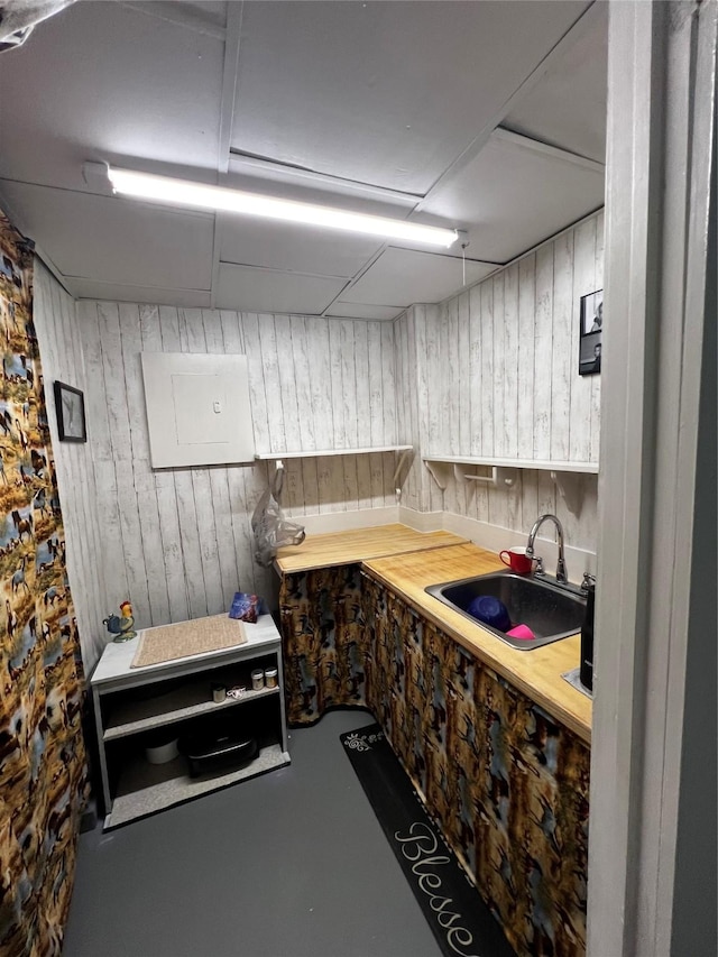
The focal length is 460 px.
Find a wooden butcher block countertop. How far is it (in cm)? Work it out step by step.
Position in the image: (481, 641)
Edges: (392, 555), (589, 717)
Size in pixels = √((589 - 392)² + (717 - 555)²) = 255 px
Physical size ≈ 72.5 cm
Distance from the camera = focal length × physical size / size in pixels = 460 × 72.5 / 255 = 130.8 cm
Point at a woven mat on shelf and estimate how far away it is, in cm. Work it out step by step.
Position in the image: (187, 640)
Edges: (135, 652), (244, 626)
Size in pixels = √((244 - 135)² + (652 - 626)²) = 112 px
Physical size ≈ 47.3 cm
Distance from the camera = focal length × physical size / size in pixels = 460 × 47.3 / 112 = 194.3 cm
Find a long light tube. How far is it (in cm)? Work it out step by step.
Position in the image: (268, 206)
Edges: (107, 173), (453, 240)
Size in pixels = √((453 - 107)² + (240 - 173)²) = 352 px
Physical size ≈ 101.5 cm
Distance from the camera = focal length × physical size / size in pixels = 460 × 101.5 / 352 = 132.6 cm
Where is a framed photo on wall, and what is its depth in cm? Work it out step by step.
Position in the image: (591, 333)
Edges: (588, 375), (597, 290)
Size in pixels = √((597 - 588)² + (375 - 290)²) = 85 px
Physical size ≈ 29.4 cm
Distance from the camera = focal length × physical size / size in pixels = 460 × 29.4 / 85 = 159.1 cm
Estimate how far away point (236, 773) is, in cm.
185.2
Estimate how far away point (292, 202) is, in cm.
134.7
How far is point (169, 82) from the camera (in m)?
1.014
